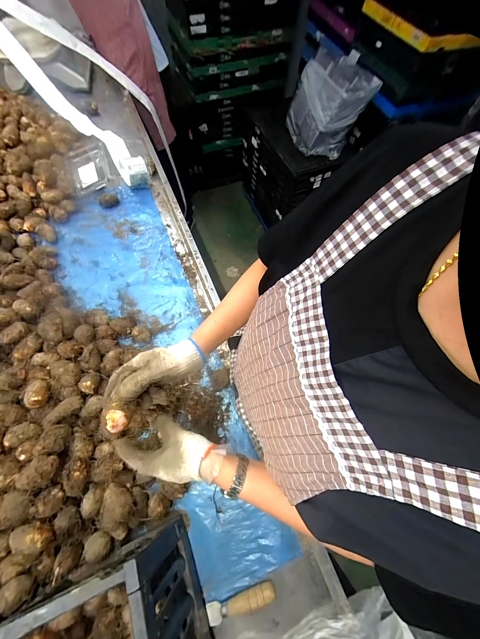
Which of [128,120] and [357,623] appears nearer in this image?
[357,623]

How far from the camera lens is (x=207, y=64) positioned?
1.004 m

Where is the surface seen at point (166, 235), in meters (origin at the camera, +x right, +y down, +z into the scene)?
(-0.226, -0.262, 0.717)

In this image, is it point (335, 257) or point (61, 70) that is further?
point (61, 70)

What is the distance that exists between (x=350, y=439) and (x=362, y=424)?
0.022m

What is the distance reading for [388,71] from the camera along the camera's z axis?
2.939ft

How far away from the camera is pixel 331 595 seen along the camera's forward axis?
1.416 feet

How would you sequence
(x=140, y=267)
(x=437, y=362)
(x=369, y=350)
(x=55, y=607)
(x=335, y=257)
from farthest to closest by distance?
(x=140, y=267) → (x=55, y=607) → (x=335, y=257) → (x=369, y=350) → (x=437, y=362)

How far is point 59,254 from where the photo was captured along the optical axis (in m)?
0.679

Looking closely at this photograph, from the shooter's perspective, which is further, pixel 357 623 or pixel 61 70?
pixel 61 70

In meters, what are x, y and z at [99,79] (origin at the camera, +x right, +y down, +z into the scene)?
(-0.534, -0.913, 0.880)

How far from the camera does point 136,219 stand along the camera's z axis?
723 millimetres

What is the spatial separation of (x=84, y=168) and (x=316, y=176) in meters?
0.971

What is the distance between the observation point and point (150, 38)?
0.841m

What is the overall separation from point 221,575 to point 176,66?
1929mm

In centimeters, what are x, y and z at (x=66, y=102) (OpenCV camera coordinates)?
(-63.5, -79.8, 84.8)

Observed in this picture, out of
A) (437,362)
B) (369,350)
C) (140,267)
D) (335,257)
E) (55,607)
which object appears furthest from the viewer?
(140,267)

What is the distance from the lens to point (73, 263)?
662 millimetres

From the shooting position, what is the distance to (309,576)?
1.459ft

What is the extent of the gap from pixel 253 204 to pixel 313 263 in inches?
56.29

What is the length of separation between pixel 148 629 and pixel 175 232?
2.536 ft

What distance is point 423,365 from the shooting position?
0.512 feet

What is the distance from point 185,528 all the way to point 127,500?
130mm
